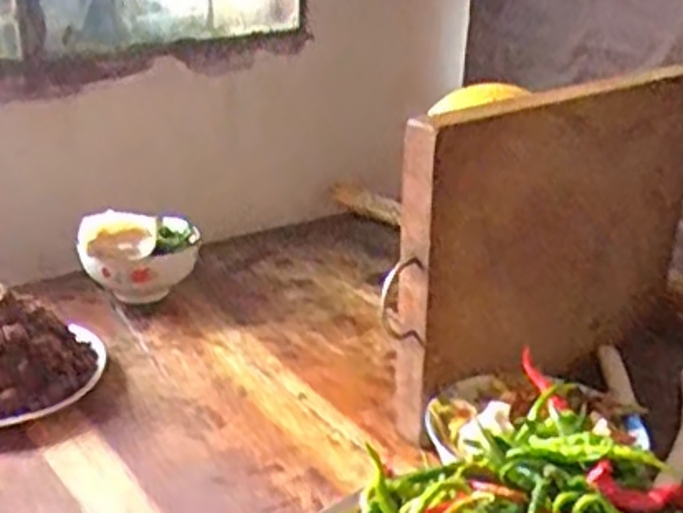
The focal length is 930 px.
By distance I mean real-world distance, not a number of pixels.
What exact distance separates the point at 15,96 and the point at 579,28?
75.8 cm

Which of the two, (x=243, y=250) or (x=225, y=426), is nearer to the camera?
(x=225, y=426)

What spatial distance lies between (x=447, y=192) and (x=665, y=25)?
573mm

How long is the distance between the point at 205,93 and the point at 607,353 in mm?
749

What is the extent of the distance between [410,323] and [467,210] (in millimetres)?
107

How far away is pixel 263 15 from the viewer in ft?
4.64

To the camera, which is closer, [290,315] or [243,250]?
[290,315]

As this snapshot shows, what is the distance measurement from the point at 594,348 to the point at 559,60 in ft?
1.59

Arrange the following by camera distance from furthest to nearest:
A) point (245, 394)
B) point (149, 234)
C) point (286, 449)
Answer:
point (149, 234) → point (245, 394) → point (286, 449)

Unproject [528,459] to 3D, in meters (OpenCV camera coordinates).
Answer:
(0.117, 0.127, 0.580)

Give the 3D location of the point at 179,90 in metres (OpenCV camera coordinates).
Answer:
(-0.241, -0.247, 1.373)

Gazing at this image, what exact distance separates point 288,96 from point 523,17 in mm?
401

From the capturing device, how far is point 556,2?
127.0cm

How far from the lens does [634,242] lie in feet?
3.13

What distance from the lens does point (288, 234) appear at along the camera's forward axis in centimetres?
131.1

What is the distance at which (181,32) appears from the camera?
1304 mm

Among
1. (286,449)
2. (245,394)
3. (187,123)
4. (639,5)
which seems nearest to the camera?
(286,449)

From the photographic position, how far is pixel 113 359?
950 millimetres

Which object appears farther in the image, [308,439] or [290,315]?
[290,315]

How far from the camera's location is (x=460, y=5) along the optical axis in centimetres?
154.9

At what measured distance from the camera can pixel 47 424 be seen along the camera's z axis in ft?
2.77

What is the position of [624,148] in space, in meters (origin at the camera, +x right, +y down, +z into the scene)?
(0.274, -0.105, 0.899)

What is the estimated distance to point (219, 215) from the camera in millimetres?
1634
